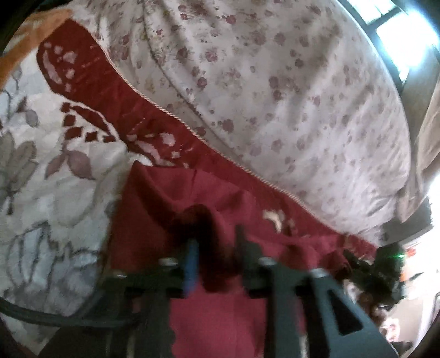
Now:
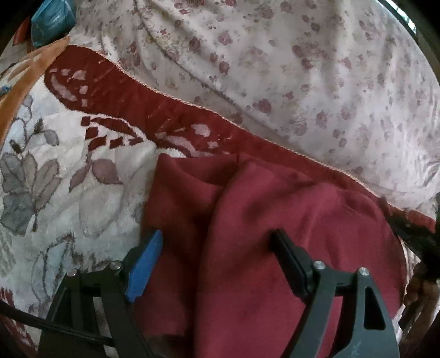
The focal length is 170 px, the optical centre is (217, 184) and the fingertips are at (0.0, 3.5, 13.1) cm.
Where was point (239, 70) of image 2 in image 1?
[214, 88]
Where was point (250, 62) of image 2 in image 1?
[226, 83]
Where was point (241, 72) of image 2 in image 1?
[216, 91]
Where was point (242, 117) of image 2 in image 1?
[205, 131]
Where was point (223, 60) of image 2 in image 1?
[203, 76]
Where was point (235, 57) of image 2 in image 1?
[214, 76]
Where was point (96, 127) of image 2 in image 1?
[74, 116]
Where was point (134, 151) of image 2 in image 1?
[107, 149]
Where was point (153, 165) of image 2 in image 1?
[125, 167]
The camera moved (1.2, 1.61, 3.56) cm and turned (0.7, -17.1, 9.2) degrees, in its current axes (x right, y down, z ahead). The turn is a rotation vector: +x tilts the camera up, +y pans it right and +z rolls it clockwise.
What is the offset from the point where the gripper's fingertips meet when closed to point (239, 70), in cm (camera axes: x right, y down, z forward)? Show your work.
Match in image 1: (214, 88)
Lens distortion: too large to triangulate
Estimated depth ~ 23.6 cm
Right of the camera ~ 3.6 cm
Down from the camera ~ -19.3 cm
Offset = (right, down, depth) - fingertips = (3.6, -19.3, 23.6) - (0.0, 3.5, 13.1) = (3.6, -22.8, 10.5) cm
Between the fingers? no
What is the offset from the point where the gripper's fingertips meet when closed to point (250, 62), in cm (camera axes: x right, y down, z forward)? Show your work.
Match in image 1: (226, 83)
Lens distortion: too large to triangulate
Estimated depth ~ 22.8 cm
Right of the camera ~ 5.5 cm
Down from the camera ~ -20.5 cm
Offset = (right, down, depth) - fingertips = (5.5, -20.5, 22.8) - (0.0, 3.5, 13.1) = (5.5, -24.0, 9.7) cm
Between the fingers? no
